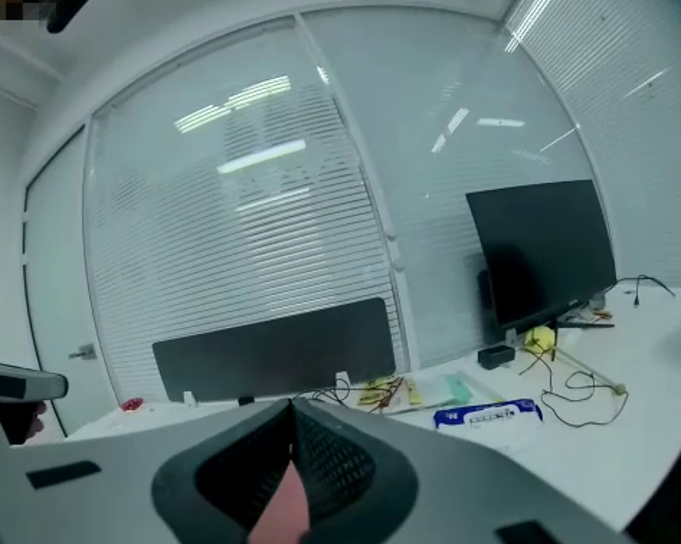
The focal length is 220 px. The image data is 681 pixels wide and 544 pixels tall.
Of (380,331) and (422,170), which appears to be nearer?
(380,331)

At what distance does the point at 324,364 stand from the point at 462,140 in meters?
0.88

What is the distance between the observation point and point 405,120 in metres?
0.69

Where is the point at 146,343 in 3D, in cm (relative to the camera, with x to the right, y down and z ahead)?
(-72.2, 26.3, 58.8)

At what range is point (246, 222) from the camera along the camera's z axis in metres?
0.64

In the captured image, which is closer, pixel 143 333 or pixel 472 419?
pixel 472 419

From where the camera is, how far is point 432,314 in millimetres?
649

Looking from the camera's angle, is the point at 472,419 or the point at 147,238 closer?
the point at 472,419

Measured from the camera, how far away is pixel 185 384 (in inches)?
21.77

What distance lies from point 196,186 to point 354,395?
2.785ft

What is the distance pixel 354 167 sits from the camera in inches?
26.47

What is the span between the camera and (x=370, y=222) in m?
0.67

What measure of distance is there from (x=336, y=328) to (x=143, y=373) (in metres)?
0.78

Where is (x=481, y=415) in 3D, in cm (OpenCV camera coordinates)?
(25.6, 23.7, 31.2)

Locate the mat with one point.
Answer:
[278,537]

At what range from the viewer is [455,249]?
666 millimetres

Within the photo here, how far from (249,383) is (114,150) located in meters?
1.22

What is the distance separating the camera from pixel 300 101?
2.223 ft
